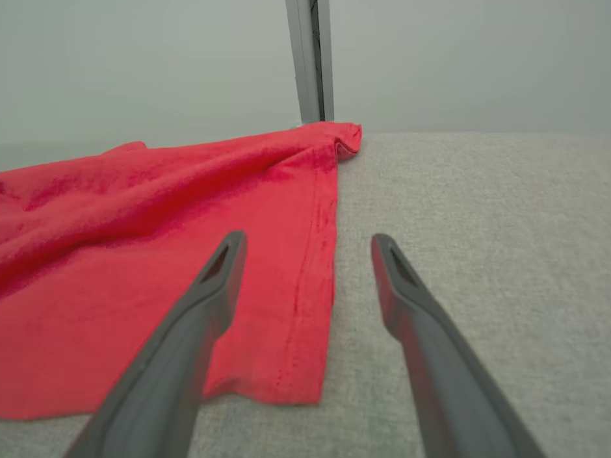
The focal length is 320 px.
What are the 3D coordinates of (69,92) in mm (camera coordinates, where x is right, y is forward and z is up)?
(-498, 659, 289)

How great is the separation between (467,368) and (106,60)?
0.76 m

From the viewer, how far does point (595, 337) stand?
0.434ft

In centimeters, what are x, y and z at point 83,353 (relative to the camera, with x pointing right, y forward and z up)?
(-10.4, 14.8, -5.8)

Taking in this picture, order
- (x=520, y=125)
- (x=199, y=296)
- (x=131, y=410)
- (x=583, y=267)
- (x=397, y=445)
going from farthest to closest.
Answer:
(x=520, y=125) > (x=583, y=267) > (x=397, y=445) > (x=199, y=296) > (x=131, y=410)

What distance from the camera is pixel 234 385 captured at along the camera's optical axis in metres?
0.13

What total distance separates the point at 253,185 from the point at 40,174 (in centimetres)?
15.8

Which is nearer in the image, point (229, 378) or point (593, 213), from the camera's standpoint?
point (229, 378)

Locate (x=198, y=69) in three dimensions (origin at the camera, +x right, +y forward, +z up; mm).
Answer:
(-195, 574, 292)

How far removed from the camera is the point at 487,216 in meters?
0.19

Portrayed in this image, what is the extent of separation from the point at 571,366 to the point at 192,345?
0.15 metres

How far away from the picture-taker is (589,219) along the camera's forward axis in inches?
7.29

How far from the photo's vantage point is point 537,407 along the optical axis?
0.381 feet

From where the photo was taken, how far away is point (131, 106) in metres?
0.66

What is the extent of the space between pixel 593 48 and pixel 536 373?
0.55m

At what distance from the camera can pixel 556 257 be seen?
0.544ft

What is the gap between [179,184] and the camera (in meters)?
0.22

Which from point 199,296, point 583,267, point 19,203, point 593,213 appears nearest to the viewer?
point 199,296

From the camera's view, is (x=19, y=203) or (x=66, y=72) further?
(x=66, y=72)

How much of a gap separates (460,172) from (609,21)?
16.62 inches

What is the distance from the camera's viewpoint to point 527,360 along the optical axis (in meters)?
0.13

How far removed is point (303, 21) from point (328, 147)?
365 millimetres

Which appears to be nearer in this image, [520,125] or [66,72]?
[520,125]
